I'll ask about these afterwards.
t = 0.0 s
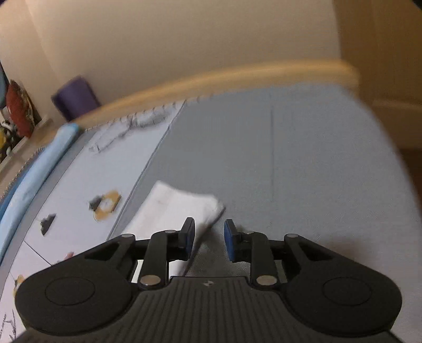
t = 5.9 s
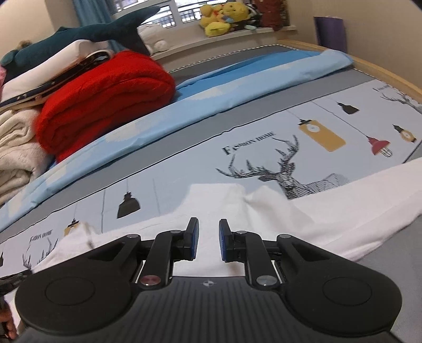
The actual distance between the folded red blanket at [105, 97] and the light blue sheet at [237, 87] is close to 45.4 centimeters.
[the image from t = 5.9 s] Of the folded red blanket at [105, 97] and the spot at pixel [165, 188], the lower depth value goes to the spot at pixel [165, 188].
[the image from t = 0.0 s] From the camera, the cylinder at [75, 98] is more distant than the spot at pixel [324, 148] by 65.6 centimeters.
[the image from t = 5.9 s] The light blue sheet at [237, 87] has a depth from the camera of 61.0 centimeters.
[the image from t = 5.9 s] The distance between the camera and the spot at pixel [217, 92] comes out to 61.5 centimeters.
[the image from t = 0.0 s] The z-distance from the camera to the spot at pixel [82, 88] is 91.1 centimeters.
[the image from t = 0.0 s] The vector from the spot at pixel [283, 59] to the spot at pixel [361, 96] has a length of 49.7 centimeters.
